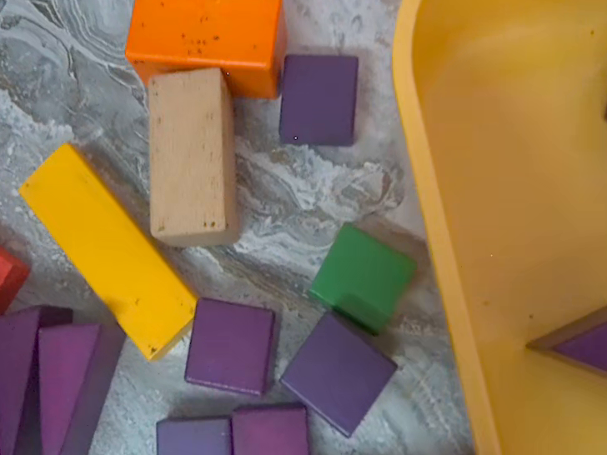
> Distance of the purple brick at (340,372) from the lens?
Close to 193 mm.
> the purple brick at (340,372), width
It measures about 30 mm.
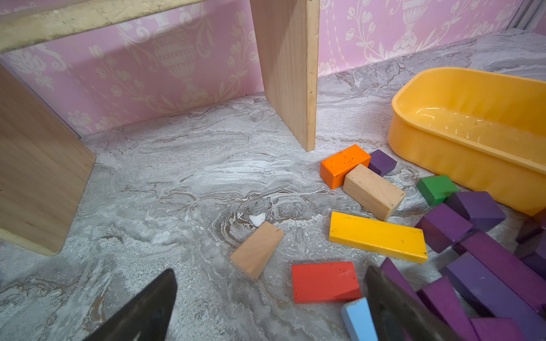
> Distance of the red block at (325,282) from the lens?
Close to 179 mm.
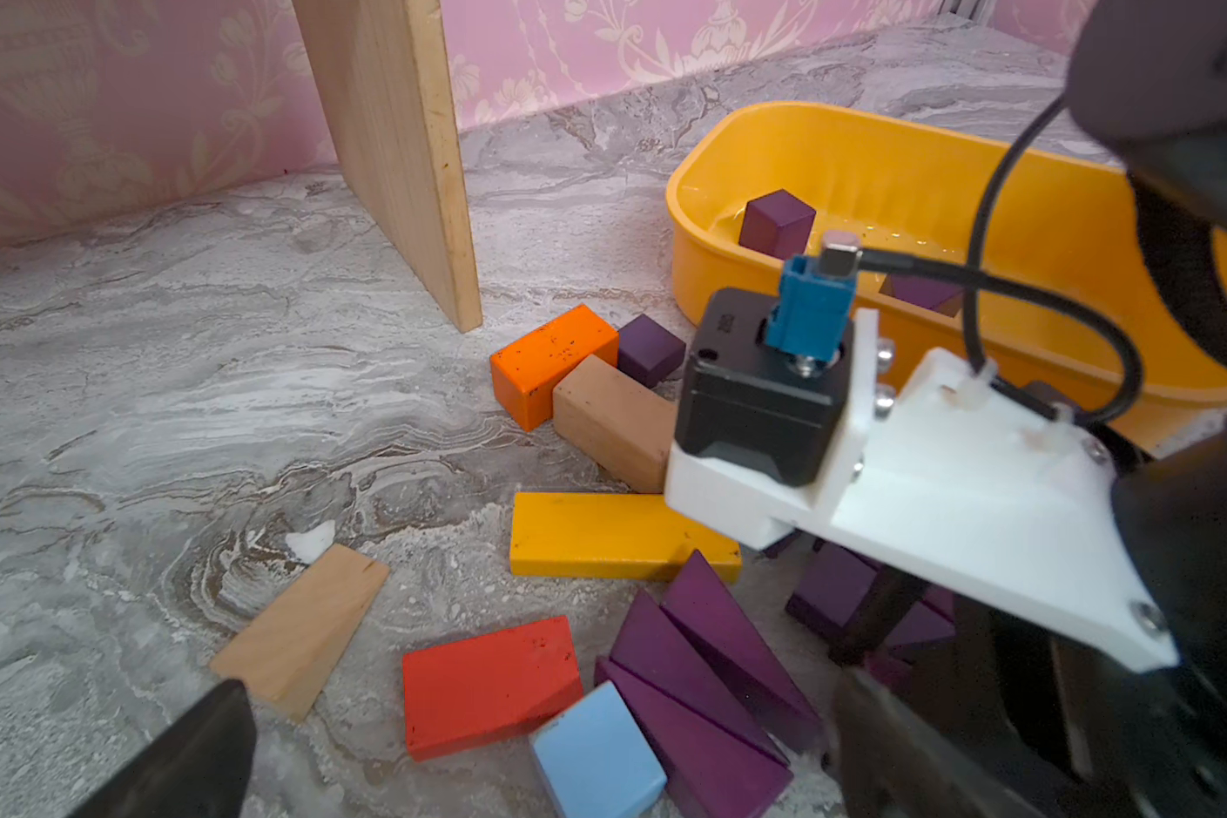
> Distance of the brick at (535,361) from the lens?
Close to 279 mm.
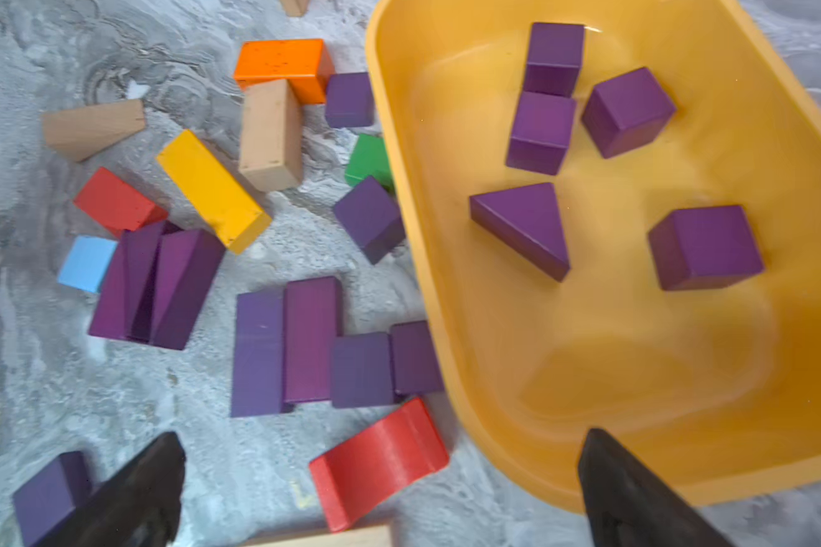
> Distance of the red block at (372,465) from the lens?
Close to 194 mm.
